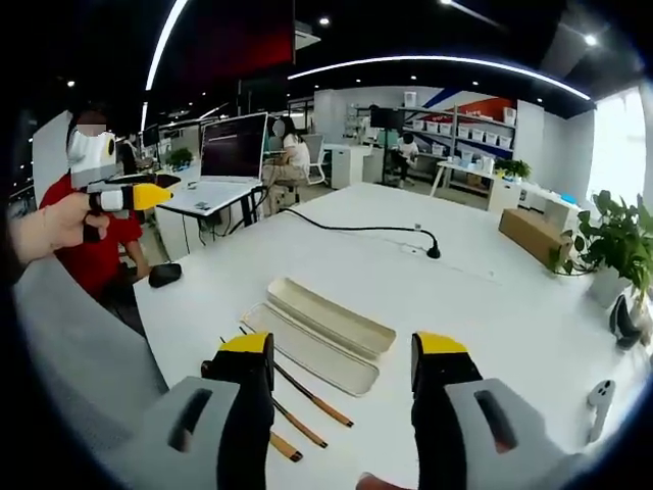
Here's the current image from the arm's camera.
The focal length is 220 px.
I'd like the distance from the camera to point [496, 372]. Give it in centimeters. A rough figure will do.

22 centimeters

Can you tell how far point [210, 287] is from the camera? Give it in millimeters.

400 millimeters

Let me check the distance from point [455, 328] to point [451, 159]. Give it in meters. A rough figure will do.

3.44 meters

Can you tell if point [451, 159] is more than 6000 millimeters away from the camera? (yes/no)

no

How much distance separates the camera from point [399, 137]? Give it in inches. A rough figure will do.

161 inches

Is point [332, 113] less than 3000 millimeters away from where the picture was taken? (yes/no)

no

